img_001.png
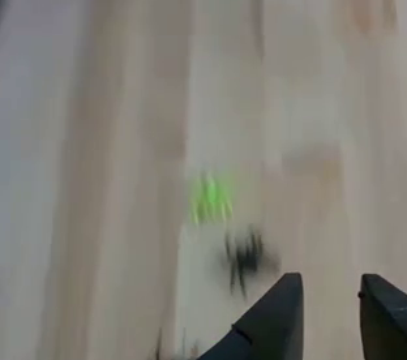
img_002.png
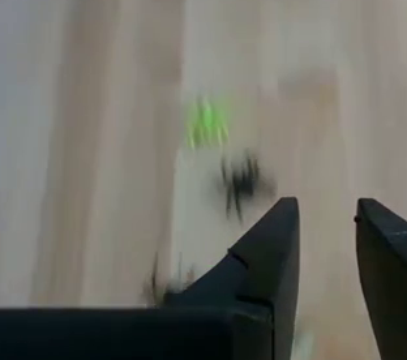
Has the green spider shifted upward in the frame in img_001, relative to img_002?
No.
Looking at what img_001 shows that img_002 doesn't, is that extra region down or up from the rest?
Up.
